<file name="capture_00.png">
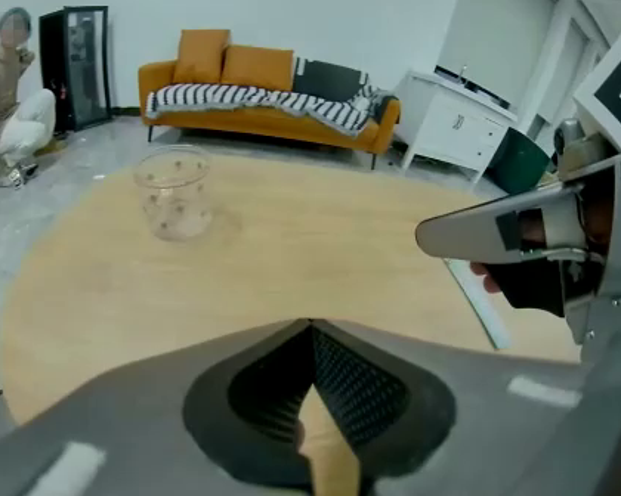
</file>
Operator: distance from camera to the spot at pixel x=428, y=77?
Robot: The depth is 4.2 feet.
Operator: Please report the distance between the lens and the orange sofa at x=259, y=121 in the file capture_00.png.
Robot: 3.9 feet.
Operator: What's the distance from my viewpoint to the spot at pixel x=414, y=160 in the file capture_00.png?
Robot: Looks like 6.4 feet.
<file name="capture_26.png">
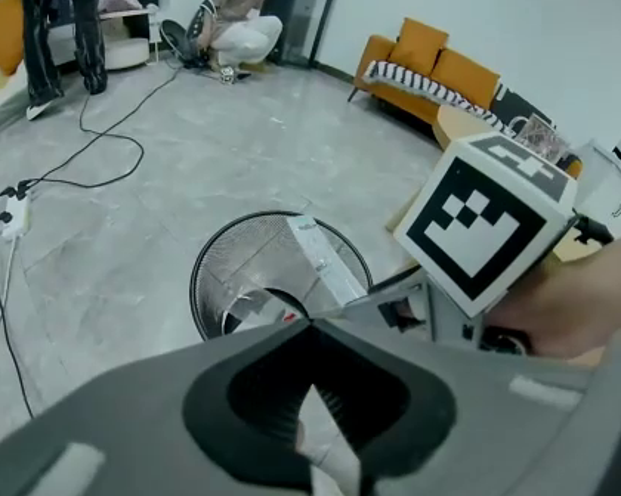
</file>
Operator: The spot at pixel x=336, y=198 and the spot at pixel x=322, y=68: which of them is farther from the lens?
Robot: I think the spot at pixel x=322, y=68.
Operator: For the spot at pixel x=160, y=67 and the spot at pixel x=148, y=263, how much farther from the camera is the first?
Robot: Depth difference is 2.2 feet.
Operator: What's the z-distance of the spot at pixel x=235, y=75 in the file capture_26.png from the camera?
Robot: About 3.8 feet.
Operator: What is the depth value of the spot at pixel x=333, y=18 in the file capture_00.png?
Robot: 3.8 feet, roughly.
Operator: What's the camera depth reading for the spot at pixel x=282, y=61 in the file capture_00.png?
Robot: The depth is 4.2 feet.
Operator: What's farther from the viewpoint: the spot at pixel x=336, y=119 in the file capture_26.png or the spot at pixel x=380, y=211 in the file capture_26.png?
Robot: The spot at pixel x=336, y=119 in the file capture_26.png.
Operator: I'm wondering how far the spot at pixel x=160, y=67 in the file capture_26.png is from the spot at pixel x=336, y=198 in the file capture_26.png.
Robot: The distance is about 5.6 feet.
